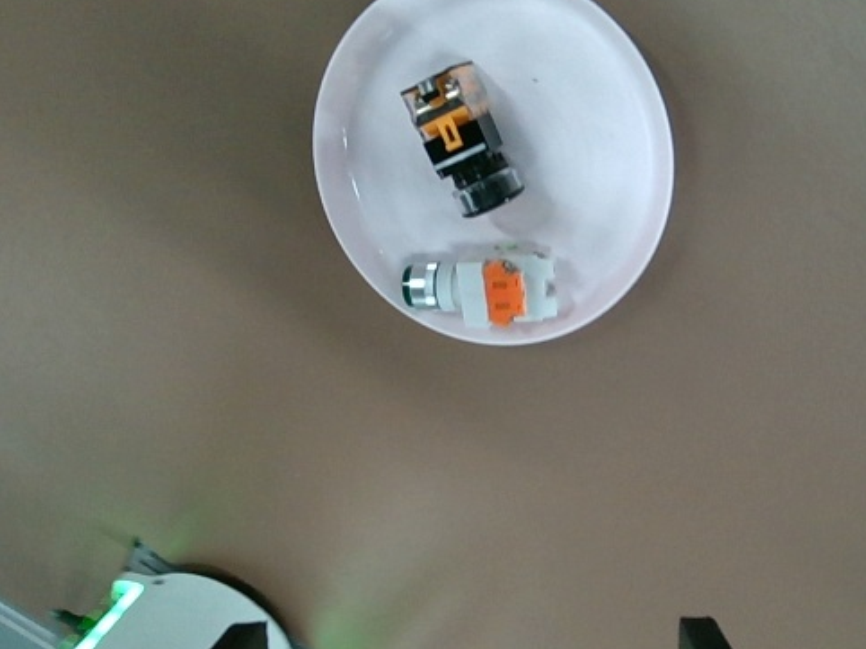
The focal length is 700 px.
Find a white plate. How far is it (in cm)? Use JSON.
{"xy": [577, 105], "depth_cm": 32.8}
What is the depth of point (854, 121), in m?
0.311
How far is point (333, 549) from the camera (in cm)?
52.0
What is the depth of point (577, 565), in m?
0.470
